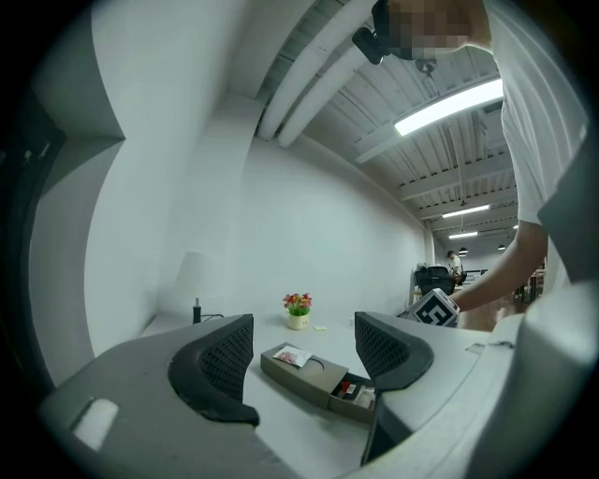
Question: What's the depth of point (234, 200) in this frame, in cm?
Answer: 90.3 centimeters.

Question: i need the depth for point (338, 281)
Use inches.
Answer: 63.4 inches.

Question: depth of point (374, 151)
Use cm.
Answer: 168.2 centimeters.

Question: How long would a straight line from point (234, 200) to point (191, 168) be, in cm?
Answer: 38.2 centimeters.

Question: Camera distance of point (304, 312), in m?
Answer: 0.737 meters.

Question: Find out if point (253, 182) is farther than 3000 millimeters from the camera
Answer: No.

